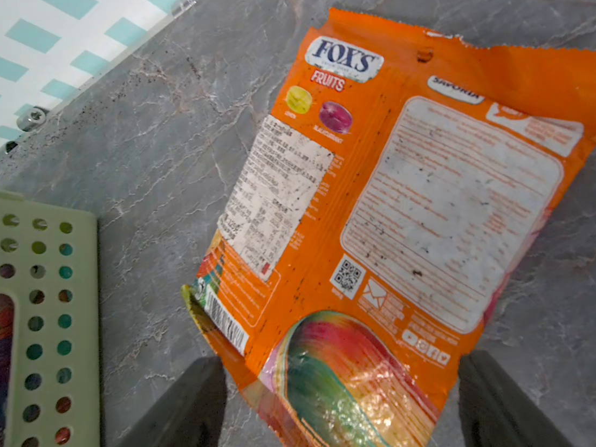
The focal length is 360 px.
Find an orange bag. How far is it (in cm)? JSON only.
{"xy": [425, 142], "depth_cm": 13.8}
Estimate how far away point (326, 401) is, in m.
0.136
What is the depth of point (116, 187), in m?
0.275
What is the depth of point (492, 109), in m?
0.130
